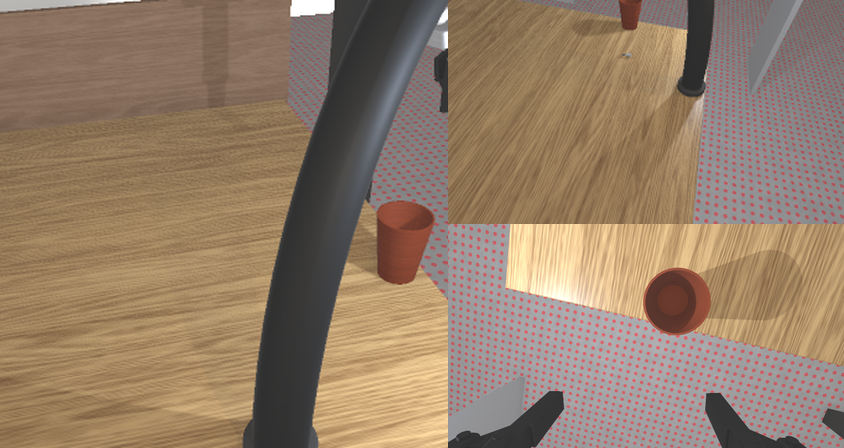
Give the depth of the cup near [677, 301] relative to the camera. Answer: Roughly 14.8 in from the viewpoint.
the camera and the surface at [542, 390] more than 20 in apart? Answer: Yes
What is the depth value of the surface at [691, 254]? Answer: Approximately 14.3 in.
